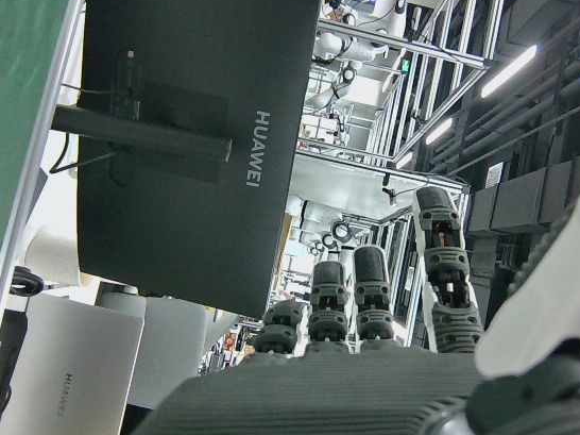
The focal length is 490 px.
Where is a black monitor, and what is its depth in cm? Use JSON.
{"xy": [192, 127], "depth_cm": 68.8}
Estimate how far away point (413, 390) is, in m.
0.12
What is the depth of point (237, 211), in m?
0.74
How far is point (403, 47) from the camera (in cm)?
232.0
